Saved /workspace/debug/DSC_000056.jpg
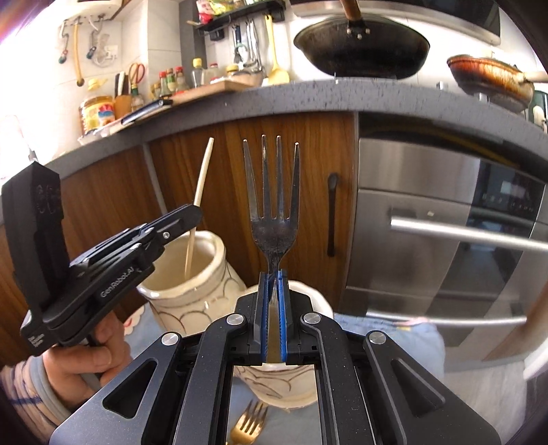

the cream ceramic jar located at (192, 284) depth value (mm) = 130
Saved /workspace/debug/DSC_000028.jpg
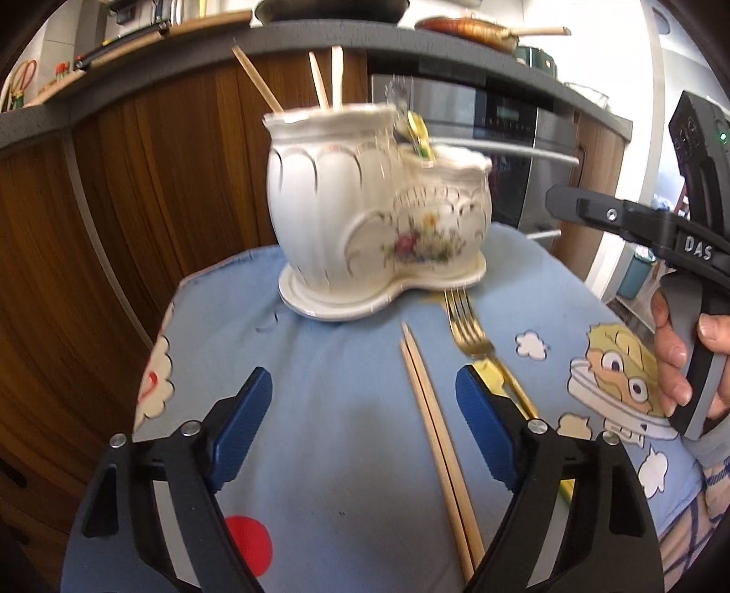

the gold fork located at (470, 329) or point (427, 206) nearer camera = point (427, 206)
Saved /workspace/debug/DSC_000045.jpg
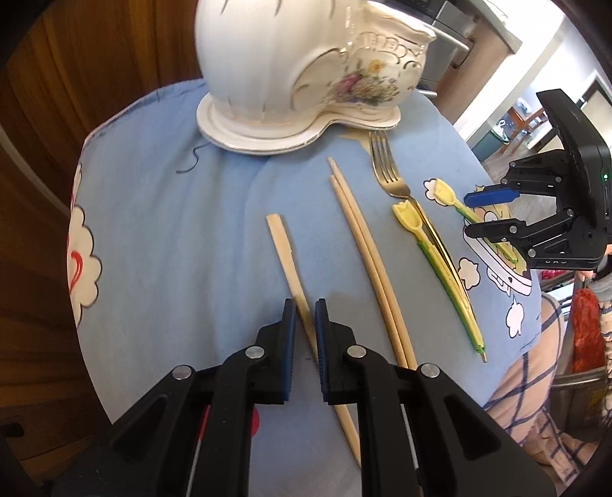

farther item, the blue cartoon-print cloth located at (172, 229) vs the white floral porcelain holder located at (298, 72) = blue cartoon-print cloth
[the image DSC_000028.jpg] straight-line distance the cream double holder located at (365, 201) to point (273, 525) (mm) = 179
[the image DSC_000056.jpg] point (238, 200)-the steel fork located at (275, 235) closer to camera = steel fork located at (275, 235)
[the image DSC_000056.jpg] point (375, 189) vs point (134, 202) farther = point (134, 202)
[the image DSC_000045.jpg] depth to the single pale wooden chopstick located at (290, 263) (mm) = 134
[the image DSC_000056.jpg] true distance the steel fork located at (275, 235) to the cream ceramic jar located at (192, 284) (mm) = 65
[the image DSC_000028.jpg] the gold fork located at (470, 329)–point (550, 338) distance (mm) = 75
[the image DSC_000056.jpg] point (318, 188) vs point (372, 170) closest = point (372, 170)
